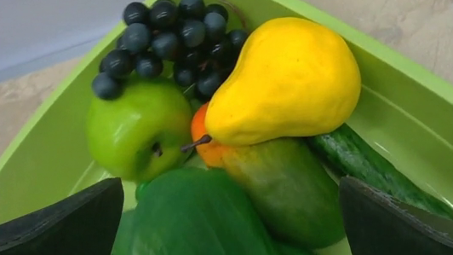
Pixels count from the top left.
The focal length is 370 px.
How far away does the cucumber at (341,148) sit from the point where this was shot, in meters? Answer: 0.227 m
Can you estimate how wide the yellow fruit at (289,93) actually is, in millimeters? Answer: 76 mm
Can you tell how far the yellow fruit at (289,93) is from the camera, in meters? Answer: 0.187 m
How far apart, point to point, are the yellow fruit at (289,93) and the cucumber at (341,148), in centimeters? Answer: 6.4 cm
